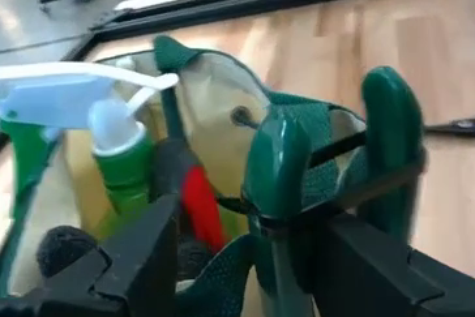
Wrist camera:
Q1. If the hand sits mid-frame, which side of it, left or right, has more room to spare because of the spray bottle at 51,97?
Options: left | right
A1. right

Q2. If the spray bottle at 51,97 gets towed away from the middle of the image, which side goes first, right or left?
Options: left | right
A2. left

